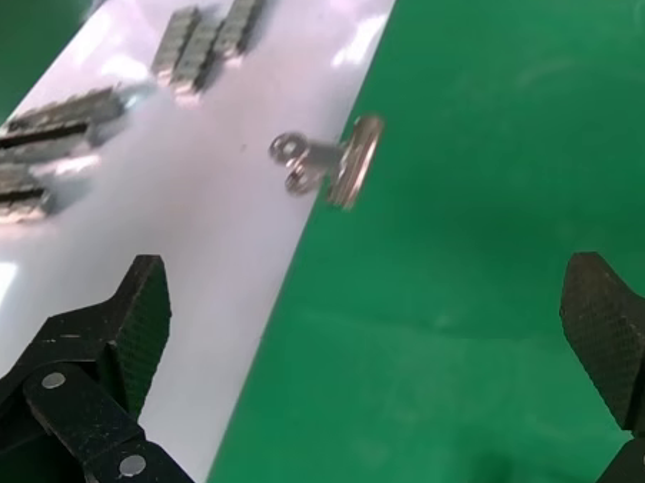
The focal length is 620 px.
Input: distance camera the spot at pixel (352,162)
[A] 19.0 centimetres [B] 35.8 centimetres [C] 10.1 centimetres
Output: B
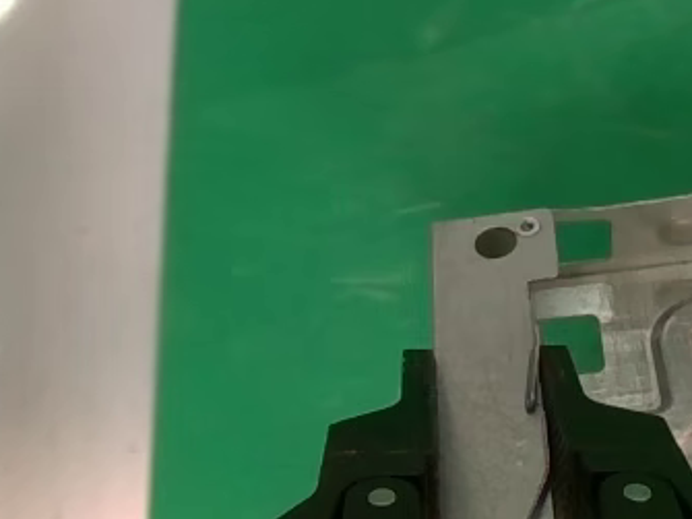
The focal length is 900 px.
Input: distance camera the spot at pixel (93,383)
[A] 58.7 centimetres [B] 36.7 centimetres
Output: B
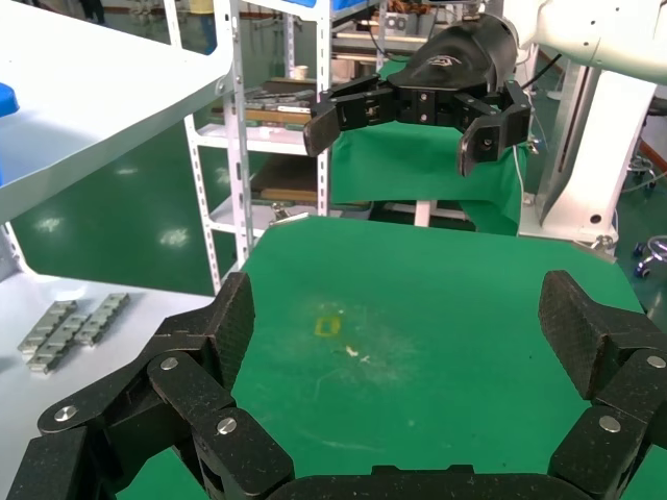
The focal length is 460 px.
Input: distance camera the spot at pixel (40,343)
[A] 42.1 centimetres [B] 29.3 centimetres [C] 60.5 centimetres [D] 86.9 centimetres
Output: C
